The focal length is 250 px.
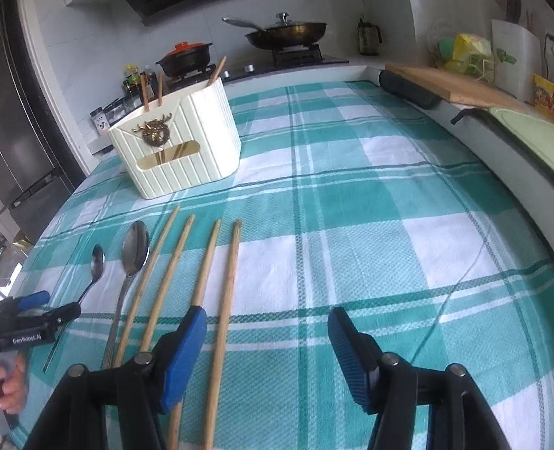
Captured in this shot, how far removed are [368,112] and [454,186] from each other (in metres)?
0.258

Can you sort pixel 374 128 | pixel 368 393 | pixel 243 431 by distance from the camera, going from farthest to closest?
pixel 374 128
pixel 243 431
pixel 368 393

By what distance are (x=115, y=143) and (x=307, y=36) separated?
0.786 metres

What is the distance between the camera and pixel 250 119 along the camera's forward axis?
0.497 meters

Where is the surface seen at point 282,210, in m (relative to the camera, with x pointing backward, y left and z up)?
(-0.250, -0.005, 0.014)

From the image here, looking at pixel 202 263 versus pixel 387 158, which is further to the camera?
pixel 387 158

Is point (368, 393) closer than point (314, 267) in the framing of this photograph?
Yes

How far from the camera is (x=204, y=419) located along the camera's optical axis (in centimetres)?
11.4

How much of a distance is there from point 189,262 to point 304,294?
0.376ft

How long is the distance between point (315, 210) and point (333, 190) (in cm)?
3.8

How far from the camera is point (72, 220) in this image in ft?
1.228

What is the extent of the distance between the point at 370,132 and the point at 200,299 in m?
0.336

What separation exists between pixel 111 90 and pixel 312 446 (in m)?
1.343

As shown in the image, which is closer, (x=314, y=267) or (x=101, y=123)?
(x=314, y=267)

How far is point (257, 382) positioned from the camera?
131 mm

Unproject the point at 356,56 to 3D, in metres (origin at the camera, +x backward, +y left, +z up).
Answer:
(-0.884, -0.366, 0.778)

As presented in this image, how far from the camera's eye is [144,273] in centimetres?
22.0

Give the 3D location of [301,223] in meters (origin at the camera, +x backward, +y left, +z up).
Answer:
(-0.230, -0.023, 0.001)

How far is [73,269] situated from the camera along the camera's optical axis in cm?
25.7

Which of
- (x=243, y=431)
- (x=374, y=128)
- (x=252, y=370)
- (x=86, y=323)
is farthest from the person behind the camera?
(x=374, y=128)

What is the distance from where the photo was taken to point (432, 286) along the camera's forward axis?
15.3 centimetres

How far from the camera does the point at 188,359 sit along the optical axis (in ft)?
0.263

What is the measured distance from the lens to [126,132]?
25.7 cm
